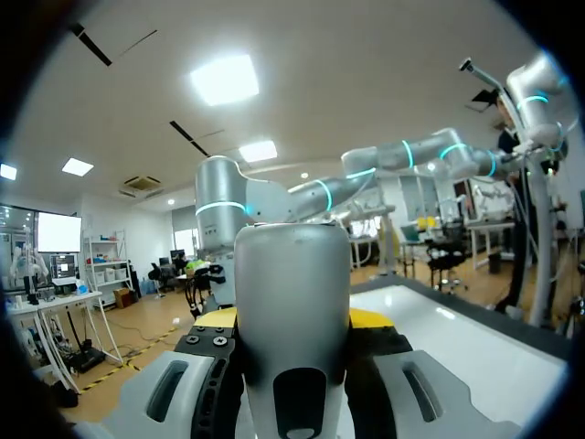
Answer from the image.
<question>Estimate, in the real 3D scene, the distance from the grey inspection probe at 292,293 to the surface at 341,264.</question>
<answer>Roughly 2.2 centimetres.</answer>
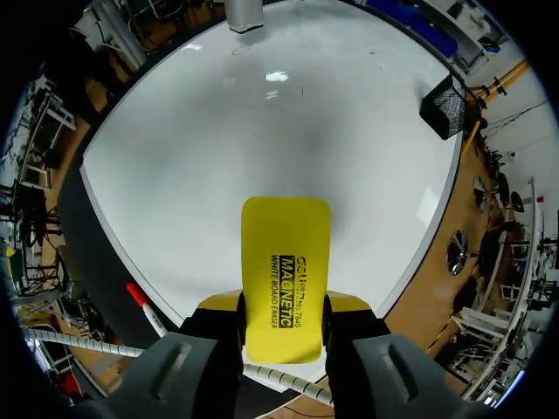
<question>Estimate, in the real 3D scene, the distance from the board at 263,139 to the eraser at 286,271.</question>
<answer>Roughly 16.6 centimetres.</answer>
